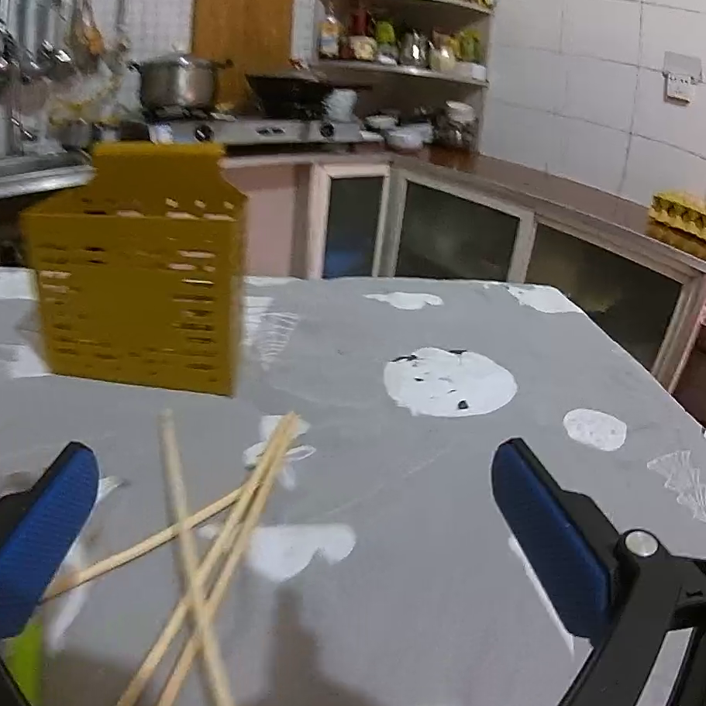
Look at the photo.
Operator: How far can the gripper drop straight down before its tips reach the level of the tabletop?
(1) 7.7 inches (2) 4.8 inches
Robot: (2) 4.8 inches
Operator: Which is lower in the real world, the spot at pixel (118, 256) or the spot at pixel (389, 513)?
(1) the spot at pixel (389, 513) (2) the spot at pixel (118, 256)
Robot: (1) the spot at pixel (389, 513)
